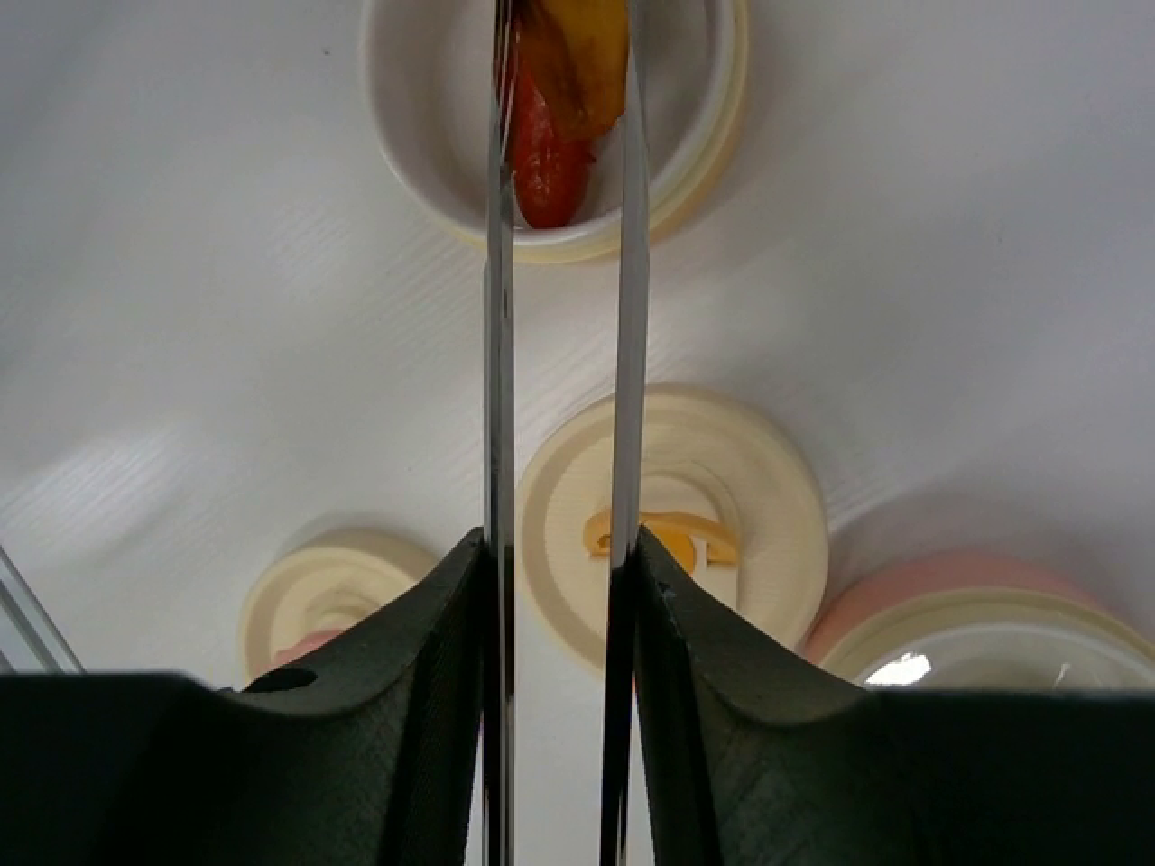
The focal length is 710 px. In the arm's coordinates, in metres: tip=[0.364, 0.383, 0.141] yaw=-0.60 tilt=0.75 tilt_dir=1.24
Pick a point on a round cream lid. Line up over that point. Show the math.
Round cream lid: pixel (347, 572)
Going straight down, the gripper lands at: (635, 450)
Gap right in the image ≈ -0.123 m
Gap up in the image ≈ -0.060 m
Image right, in the arm's axes = (cos(yaw), sin(yaw)) = (cos(-0.60), sin(-0.60)) = (0.825, -0.565)
Image up, in the arm's axes = (-sin(yaw), cos(yaw)) = (0.565, 0.825)
Move = gap right × image right + gap up × image up = -0.123 × (0.825, -0.565) + (-0.060) × (0.565, 0.825) = (-0.135, 0.020) m
Target = tip + move = (0.364, 0.383) + (-0.135, 0.020) = (0.229, 0.403) m
Distance to move = √((-0.135)² + 0.020²) = 0.136 m
Already lined up (within 0.02 m)? 0.136 ≥ 0.02, so no
